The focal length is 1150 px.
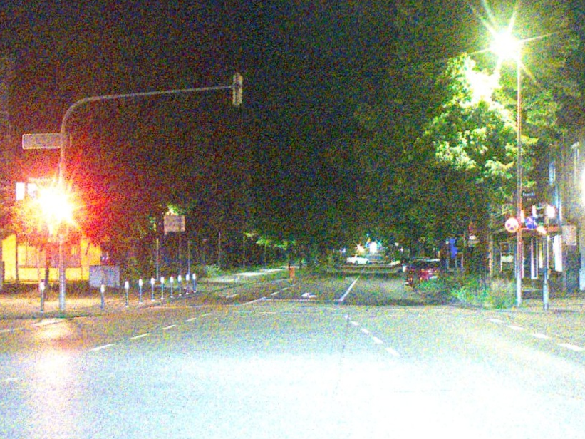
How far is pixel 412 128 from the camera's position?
4037 cm

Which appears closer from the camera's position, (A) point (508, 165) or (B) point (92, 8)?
(A) point (508, 165)

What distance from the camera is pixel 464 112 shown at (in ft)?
125

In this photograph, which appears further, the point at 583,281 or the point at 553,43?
the point at 583,281

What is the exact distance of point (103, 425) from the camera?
411 inches

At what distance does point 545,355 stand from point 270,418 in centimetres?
866

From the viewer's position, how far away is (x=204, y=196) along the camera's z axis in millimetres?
66216

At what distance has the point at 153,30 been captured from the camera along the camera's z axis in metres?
62.3

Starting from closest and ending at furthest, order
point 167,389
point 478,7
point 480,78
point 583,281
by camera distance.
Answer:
point 167,389
point 480,78
point 478,7
point 583,281

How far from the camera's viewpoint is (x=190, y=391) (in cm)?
1312

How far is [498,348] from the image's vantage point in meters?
20.3

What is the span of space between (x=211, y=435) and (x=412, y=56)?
31991 millimetres

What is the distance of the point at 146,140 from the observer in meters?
57.9

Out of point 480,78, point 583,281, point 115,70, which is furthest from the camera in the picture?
point 115,70

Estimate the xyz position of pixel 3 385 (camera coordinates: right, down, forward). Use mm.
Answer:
(-3366, 1843, 13574)

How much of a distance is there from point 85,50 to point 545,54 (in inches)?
1139

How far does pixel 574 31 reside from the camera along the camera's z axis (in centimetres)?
4015

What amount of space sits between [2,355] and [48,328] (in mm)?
7640

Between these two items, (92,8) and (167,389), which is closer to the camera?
(167,389)

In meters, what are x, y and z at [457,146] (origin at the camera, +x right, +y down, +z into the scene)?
(5.59, -2.36, 38.67)

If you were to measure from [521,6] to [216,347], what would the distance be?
1009 inches

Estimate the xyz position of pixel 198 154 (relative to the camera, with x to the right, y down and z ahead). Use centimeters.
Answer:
(-499, -332, 6172)

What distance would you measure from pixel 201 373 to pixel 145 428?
5.09m
